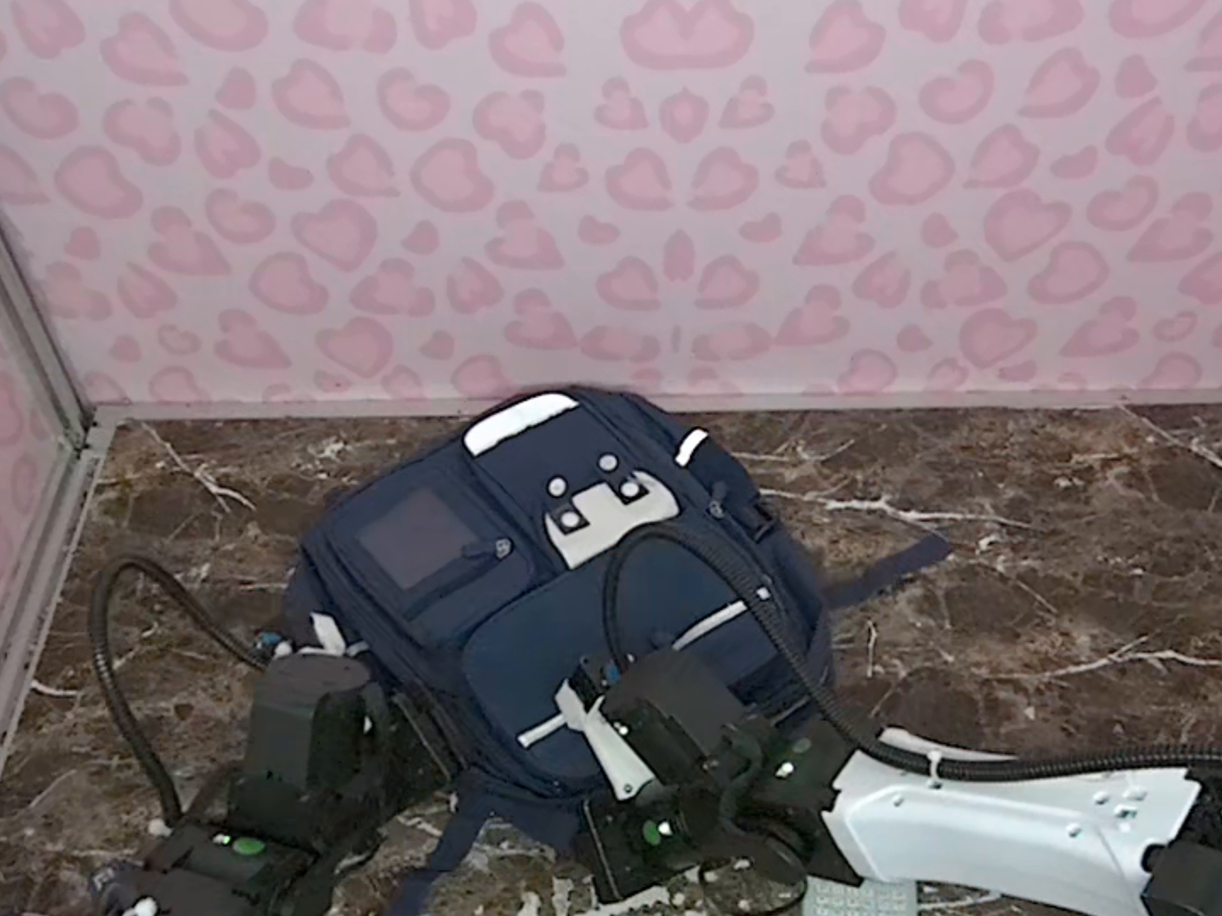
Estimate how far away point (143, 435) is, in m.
1.224
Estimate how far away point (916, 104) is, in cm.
103.1
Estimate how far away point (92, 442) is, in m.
1.248
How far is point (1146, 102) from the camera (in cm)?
102.7
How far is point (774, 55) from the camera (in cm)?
100.0
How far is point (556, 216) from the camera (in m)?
1.107
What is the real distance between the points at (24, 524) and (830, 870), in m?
0.882
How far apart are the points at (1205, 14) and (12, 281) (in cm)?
101.0
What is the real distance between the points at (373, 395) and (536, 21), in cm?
42.9
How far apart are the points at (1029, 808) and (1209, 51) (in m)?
0.715
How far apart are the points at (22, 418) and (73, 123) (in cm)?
31.0
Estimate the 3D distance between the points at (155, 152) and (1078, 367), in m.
0.872
